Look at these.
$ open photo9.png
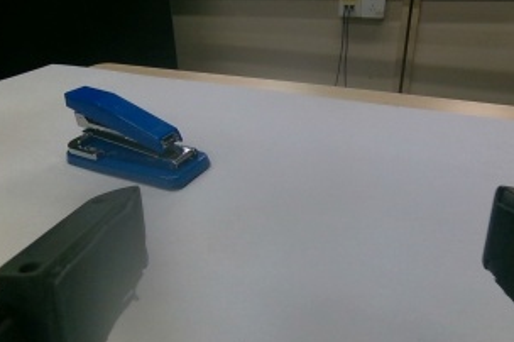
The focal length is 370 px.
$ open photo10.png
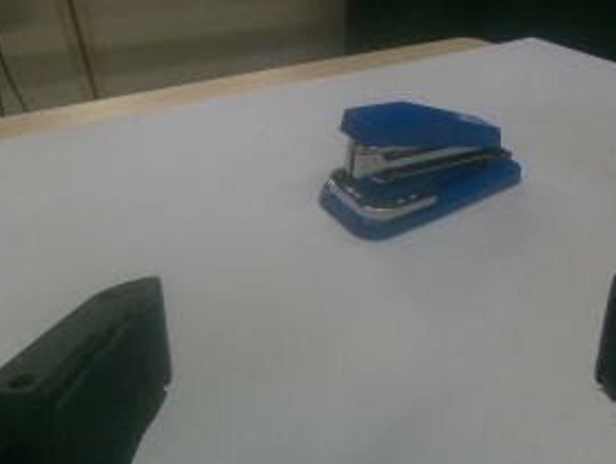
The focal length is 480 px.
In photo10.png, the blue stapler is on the right.
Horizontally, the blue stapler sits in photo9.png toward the left.
